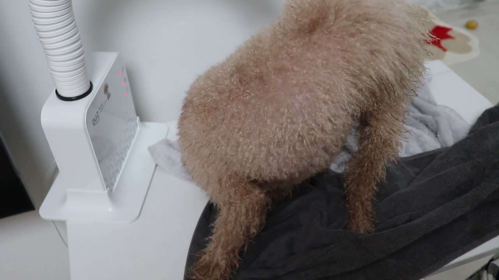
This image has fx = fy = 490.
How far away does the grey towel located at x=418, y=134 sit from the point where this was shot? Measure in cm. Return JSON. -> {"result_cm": 77.0}
